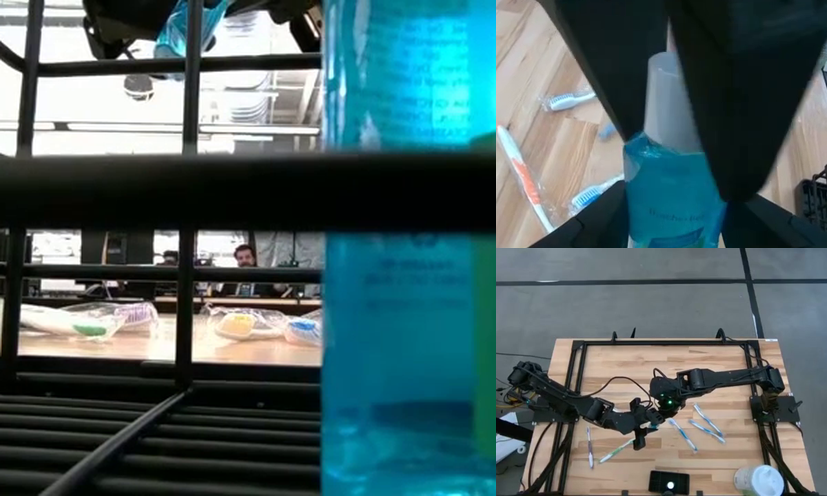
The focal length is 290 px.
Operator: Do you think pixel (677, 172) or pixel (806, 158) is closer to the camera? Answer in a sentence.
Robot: Pixel (677, 172) is closer.
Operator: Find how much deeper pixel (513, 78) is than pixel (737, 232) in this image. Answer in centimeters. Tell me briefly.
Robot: Roughly 29.5cm.
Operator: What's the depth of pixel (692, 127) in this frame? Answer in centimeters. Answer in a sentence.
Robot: I'd estimate 7.3cm.
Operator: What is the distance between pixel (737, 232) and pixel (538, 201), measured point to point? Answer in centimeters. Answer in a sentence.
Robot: I get 25.0cm.
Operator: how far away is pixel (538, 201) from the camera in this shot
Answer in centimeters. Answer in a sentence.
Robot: The depth is 28.3cm.
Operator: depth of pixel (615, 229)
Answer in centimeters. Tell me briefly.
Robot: About 7.2cm.
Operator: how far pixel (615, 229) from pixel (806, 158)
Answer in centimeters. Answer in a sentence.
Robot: The distance is about 35.3cm.
